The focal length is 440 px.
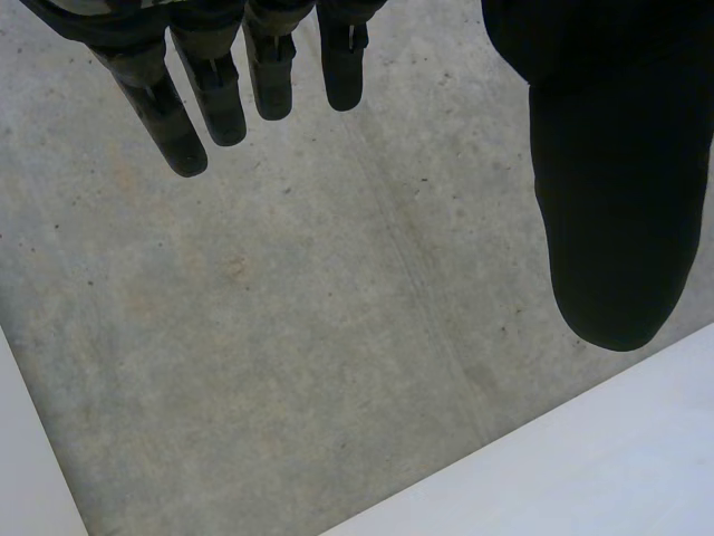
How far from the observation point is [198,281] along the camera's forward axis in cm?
64.2

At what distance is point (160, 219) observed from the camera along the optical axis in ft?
2.10

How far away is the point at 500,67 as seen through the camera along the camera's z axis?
29.25 inches

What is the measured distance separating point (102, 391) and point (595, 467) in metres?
0.66

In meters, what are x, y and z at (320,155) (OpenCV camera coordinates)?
(-0.058, -0.181, 0.684)

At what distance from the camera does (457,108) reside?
2.379ft

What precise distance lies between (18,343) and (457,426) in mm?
649

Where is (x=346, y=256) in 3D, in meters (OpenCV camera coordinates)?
(-0.018, -0.024, 0.678)

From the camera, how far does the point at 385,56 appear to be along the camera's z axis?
71.2cm

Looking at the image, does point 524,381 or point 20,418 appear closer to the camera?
point 20,418

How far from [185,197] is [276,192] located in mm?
133

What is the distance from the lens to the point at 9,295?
603mm

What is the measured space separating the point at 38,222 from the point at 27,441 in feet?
0.96

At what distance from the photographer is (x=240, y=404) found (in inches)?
25.14

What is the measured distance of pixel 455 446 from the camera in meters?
0.68

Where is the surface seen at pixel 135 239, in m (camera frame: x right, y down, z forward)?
(-0.323, -0.047, 0.633)

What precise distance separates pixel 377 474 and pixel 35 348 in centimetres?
52.2

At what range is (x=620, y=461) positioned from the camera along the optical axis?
0.51 metres

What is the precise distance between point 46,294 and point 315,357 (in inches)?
15.33
